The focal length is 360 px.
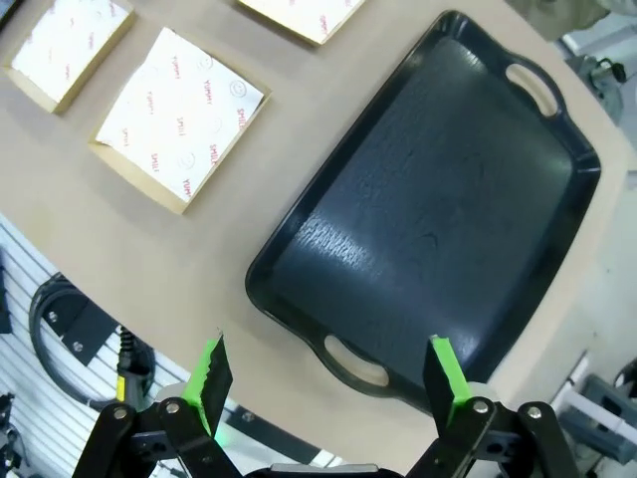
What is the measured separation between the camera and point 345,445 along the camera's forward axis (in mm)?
375

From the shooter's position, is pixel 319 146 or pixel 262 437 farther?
pixel 262 437

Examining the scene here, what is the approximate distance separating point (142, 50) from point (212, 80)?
97 millimetres

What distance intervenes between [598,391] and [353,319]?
1999 mm

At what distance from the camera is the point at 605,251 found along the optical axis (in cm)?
142.0

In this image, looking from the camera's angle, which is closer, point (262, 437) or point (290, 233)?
point (290, 233)

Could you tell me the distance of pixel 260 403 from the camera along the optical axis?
36.1cm

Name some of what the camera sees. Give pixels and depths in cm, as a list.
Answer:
- bare black tray (439, 200): 35.7 cm

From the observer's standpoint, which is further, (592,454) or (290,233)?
(592,454)

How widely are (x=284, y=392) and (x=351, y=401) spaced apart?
75mm

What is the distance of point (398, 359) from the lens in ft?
1.21

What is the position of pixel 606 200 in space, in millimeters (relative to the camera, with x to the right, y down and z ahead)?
(409, -68, 397)

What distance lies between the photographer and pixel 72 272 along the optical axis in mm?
325

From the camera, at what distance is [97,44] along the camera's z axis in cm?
30.6

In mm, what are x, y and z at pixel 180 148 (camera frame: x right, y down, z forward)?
(-137, -98, 330)

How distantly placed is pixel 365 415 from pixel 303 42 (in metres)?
0.41

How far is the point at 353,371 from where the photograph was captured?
350mm

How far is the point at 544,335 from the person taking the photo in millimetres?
399
